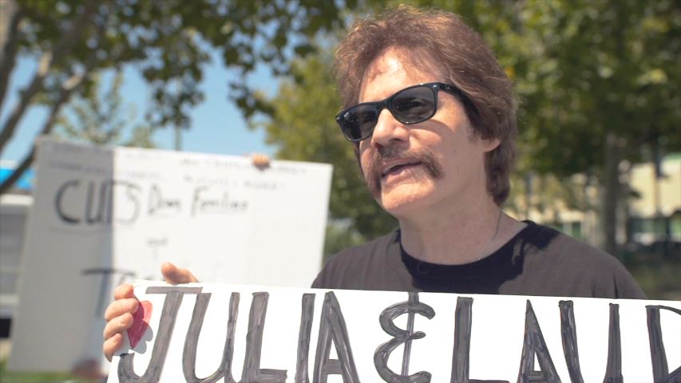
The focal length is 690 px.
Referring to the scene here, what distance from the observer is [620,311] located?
1563 mm

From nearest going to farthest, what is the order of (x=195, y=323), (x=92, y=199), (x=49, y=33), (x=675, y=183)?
(x=195, y=323) → (x=92, y=199) → (x=49, y=33) → (x=675, y=183)

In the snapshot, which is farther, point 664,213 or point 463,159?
point 664,213

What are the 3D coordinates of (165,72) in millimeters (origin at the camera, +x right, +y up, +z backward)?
(-1711, 1168, -6719)

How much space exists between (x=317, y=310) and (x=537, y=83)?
277 inches

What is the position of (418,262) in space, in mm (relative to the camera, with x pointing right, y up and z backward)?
(205, -185, -1795)

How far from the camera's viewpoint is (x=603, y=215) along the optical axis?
1106 centimetres

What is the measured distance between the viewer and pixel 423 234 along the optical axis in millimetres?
1794

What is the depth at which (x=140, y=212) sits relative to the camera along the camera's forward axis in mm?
3494

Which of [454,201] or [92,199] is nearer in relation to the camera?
[454,201]

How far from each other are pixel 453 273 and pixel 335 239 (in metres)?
20.0

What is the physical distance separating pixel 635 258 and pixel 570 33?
42.1 ft

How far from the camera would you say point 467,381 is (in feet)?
5.08

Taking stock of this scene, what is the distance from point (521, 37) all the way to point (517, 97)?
23.6 feet

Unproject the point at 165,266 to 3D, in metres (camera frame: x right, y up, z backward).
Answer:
(-0.45, -0.19, -1.77)

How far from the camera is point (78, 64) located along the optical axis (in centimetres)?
817

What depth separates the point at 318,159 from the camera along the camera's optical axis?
21.8 m

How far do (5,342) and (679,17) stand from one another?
34.7 ft

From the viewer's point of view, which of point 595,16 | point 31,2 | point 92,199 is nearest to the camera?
point 92,199

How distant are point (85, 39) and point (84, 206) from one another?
418 centimetres

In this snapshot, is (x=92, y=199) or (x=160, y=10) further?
(x=160, y=10)

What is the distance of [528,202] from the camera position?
63.9 ft

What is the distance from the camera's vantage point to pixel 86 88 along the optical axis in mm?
7586
